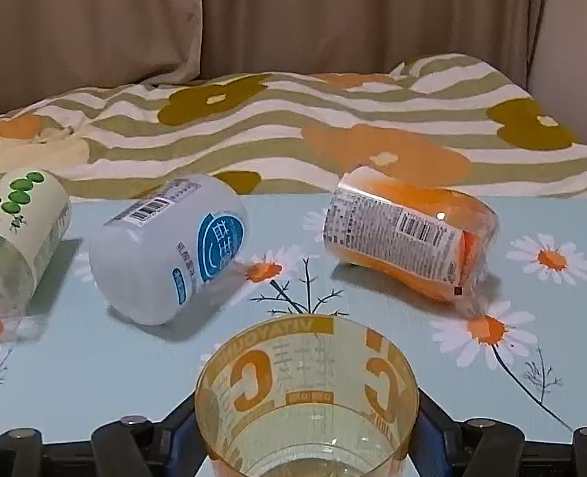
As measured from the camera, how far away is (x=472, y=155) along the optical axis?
85.6 centimetres

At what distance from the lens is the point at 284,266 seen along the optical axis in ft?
0.992

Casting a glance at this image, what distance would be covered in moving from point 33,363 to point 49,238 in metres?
0.082

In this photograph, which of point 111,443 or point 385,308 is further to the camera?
point 385,308

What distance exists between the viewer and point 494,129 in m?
0.952

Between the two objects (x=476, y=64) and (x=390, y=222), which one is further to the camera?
(x=476, y=64)

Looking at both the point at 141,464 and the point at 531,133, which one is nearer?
the point at 141,464

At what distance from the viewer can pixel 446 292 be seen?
0.251 m

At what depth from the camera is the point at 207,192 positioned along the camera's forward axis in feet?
0.880

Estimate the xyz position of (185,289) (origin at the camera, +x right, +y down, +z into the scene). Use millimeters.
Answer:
(-53, 24, 245)

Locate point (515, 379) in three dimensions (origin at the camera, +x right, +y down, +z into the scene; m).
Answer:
(0.106, 0.066, 0.221)

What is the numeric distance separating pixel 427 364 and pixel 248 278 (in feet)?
0.375

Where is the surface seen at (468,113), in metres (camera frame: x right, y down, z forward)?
(0.373, -0.275, 1.037)

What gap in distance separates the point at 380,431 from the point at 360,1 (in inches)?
56.02

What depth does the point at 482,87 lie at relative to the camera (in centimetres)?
112.1

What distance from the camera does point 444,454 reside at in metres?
0.099

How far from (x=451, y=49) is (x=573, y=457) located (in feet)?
5.163

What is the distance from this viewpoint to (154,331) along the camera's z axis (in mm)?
256

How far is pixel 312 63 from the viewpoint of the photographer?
4.716 feet

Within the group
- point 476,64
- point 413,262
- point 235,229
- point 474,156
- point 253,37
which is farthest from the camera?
point 253,37

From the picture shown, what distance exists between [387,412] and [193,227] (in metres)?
0.144

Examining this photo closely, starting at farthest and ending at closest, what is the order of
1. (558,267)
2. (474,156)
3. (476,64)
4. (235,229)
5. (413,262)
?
(476,64) → (474,156) → (558,267) → (235,229) → (413,262)
